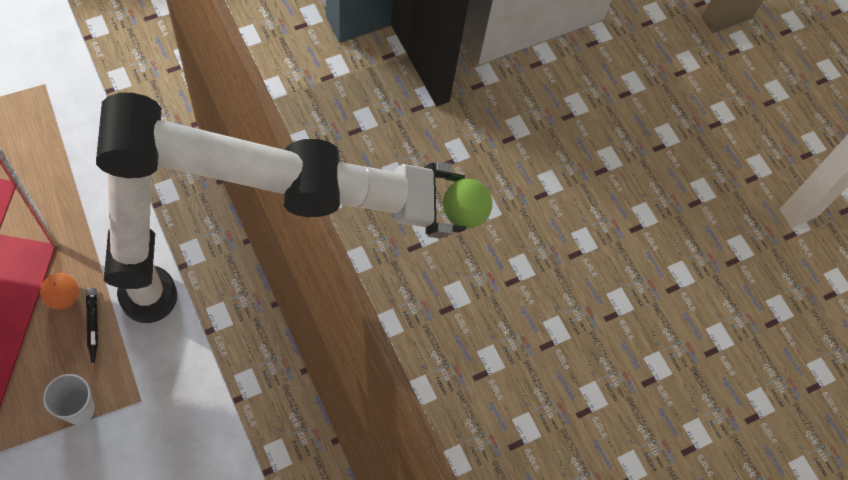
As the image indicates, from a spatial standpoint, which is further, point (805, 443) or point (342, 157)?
point (342, 157)

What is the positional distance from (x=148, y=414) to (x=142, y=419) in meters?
0.012

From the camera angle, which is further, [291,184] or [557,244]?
[557,244]

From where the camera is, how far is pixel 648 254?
2807 millimetres

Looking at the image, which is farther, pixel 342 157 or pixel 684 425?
pixel 342 157

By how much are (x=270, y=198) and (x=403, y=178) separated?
0.651 meters

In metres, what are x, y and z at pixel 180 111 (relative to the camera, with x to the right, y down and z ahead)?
(-0.706, -0.373, 2.879)

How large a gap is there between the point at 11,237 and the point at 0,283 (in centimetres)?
8.6

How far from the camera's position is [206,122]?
2588mm

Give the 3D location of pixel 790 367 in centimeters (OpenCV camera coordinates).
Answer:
(99.6, 34.7, 269.8)

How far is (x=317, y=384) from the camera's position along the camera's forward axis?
97.64 inches

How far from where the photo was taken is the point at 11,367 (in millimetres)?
1632

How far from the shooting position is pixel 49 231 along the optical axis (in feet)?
5.489

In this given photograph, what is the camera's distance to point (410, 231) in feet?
9.113

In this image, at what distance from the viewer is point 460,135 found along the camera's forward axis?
2.920 meters

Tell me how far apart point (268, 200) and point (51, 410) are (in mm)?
627

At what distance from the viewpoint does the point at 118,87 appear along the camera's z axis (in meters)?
2.896

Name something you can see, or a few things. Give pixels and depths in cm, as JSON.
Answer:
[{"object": "marker", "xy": [92, 323], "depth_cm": 166.2}]
